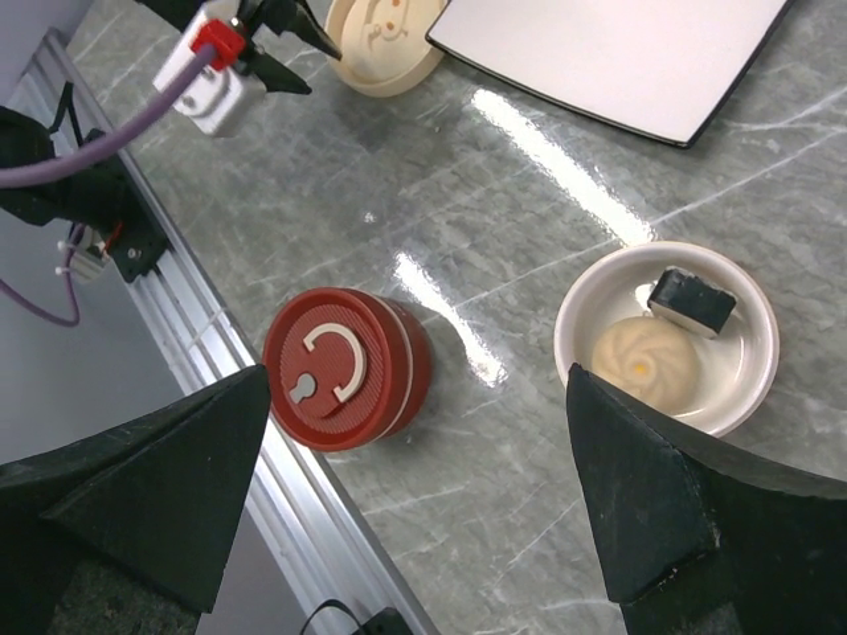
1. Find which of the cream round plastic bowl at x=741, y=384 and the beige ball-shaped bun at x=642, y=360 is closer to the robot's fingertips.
The beige ball-shaped bun.
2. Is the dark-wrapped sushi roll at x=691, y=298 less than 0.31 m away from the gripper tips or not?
Yep.
